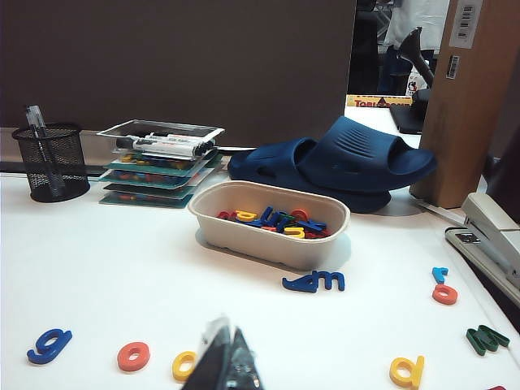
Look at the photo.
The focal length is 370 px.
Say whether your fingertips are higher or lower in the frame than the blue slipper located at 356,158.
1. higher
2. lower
2
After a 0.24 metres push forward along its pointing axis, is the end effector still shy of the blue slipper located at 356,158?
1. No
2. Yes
2
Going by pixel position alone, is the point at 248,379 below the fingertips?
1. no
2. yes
2
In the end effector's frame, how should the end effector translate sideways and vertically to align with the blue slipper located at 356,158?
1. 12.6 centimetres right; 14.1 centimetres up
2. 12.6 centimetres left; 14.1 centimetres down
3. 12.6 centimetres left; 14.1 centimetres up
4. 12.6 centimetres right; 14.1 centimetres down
4
